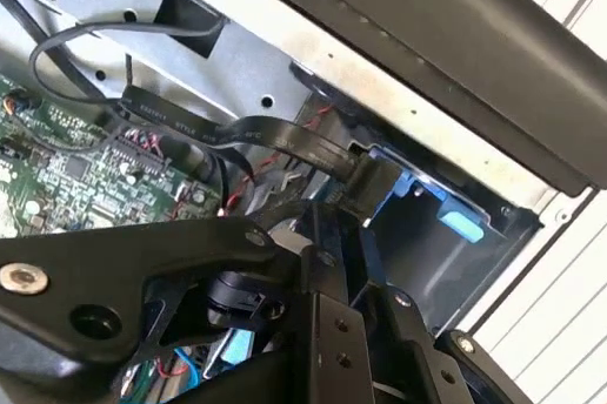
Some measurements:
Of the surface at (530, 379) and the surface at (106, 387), the surface at (530, 379) is lower.
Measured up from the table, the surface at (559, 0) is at 0.0 cm.
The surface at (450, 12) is 16.4 cm above the table.
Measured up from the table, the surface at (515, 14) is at 16.0 cm.
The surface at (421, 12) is 16.4 cm above the table.
